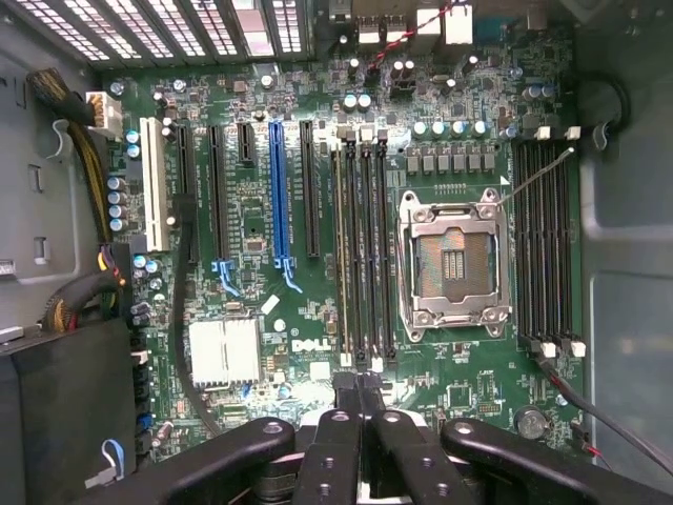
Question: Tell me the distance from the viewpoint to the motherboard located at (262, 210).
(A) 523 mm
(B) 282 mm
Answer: B

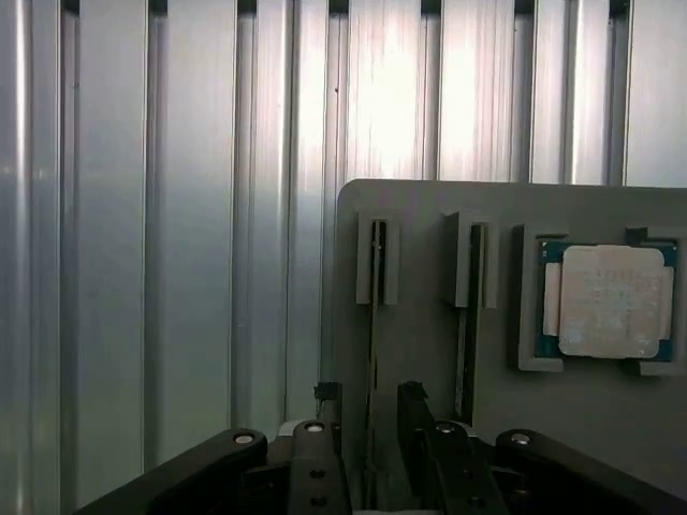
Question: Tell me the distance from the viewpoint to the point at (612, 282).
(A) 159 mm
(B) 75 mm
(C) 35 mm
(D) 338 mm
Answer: A

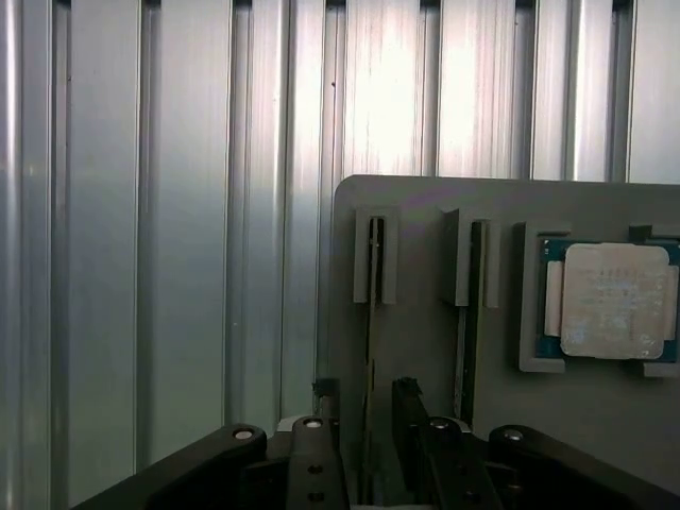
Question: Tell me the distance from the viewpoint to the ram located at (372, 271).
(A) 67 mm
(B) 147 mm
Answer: B

